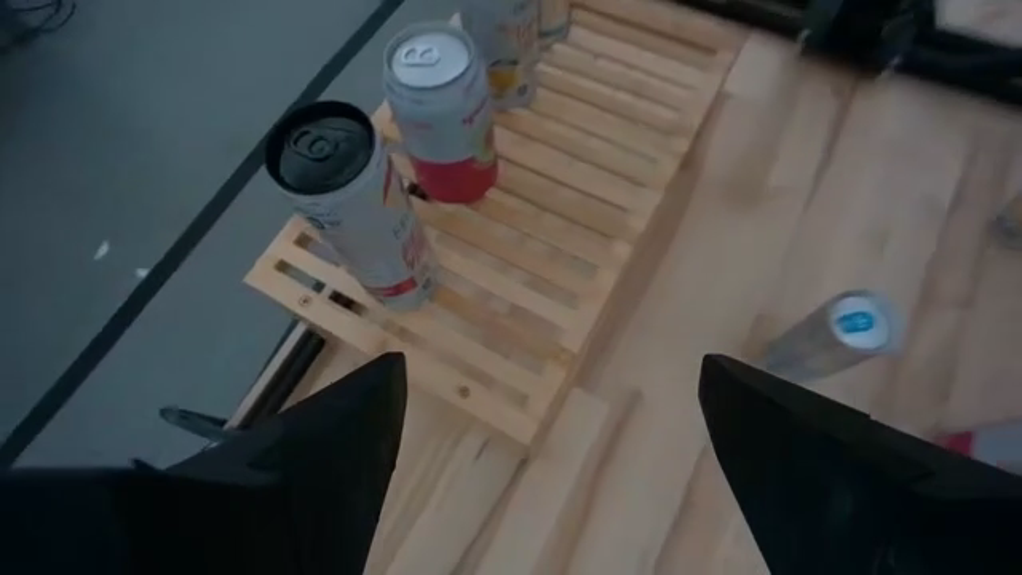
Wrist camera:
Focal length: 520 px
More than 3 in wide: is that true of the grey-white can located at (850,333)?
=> No.
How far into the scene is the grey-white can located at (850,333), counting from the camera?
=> Roughly 38.7 cm.
